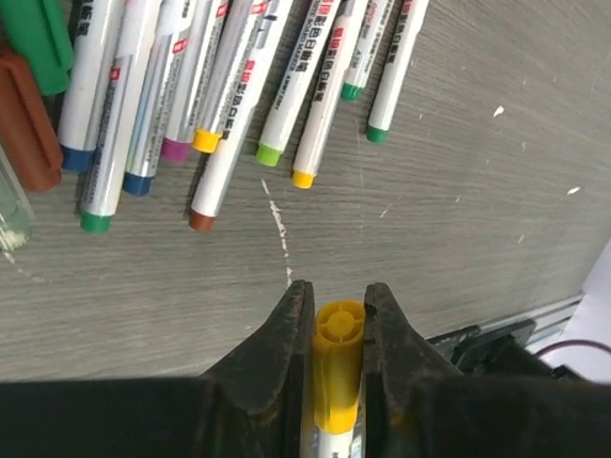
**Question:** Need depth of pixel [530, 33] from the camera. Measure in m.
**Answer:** roughly 0.310 m

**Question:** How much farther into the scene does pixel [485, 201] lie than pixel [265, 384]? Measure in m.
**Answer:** roughly 0.310 m

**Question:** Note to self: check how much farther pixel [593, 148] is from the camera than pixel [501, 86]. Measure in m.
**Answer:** roughly 0.170 m

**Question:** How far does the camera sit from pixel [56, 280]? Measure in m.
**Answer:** roughly 0.186 m

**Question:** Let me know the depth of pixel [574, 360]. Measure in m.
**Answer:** roughly 0.800 m

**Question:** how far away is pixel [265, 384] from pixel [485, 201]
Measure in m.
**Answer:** roughly 0.342 m

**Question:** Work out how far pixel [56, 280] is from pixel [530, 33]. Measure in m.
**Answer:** roughly 0.286 m

